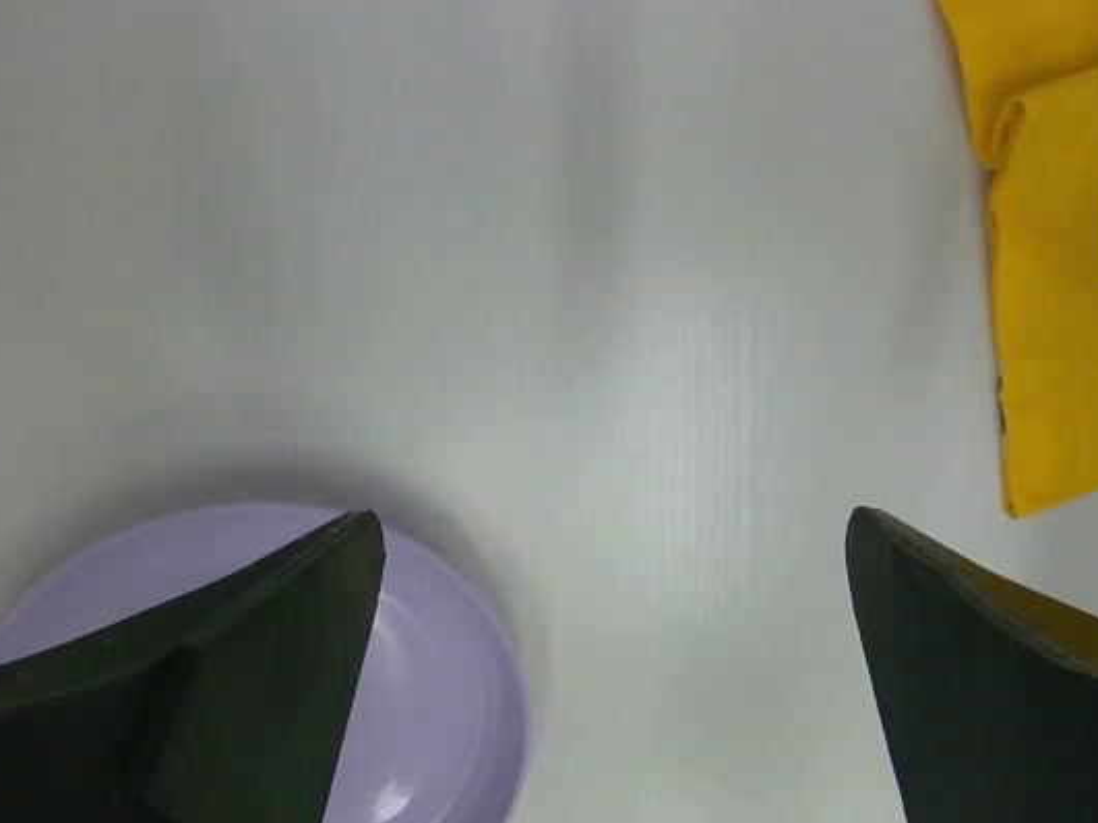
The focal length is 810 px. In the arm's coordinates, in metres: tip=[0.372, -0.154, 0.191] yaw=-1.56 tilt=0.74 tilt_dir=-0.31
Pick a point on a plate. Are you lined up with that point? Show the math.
Plate: at (439, 716)
Going straight down, the gripper lands at: (495, 404)
Gap right in the picture ≈ -0.026 m
Gap up in the picture ≈ -0.130 m
Picture right, in the arm's axes = (cos(yaw), sin(yaw)) = (cos(-1.56), sin(-1.56)) = (0.011, -1.000)
Picture up, in the arm's axes = (-sin(yaw), cos(yaw)) = (1.000, 0.011)
Move = gap right * picture right + gap up * picture up = -0.026 * (0.011, -1.000) + (-0.130) * (1.000, 0.011) = (-0.130, 0.025) m
Target = tip + move = (0.372, -0.154) + (-0.130, 0.025) = (0.242, -0.129) m
Distance to move = sqrt((-0.130)^2 + 0.025^2) = 0.132 m
Lined up (within 0.02 m)? 0.132 >= 0.02, so no
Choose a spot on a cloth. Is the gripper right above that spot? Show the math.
Cloth: at (1092, 242)
Going straight down, the gripper lands at: (495, 404)
Gap right in the picture ≈ 0.264 m
Gap up in the picture ≈ 0.062 m
Picture right, in the arm's axes = (cos(yaw), sin(yaw)) = (cos(-1.56), sin(-1.56)) = (0.011, -1.000)
Picture up, in the arm's axes = (-sin(yaw), cos(yaw)) = (1.000, 0.011)
Move = gap right * picture right + gap up * picture up = 0.264 * (0.011, -1.000) + 0.062 * (1.000, 0.011) = (0.065, -0.263) m
Target = tip + move = (0.372, -0.154) + (0.065, -0.263) = (0.437, -0.417) m
Distance to move = sqrt(0.065^2 + (-0.263)^2) = 0.271 m
Lined up (within 0.02 m)? 0.271 >= 0.02, so no
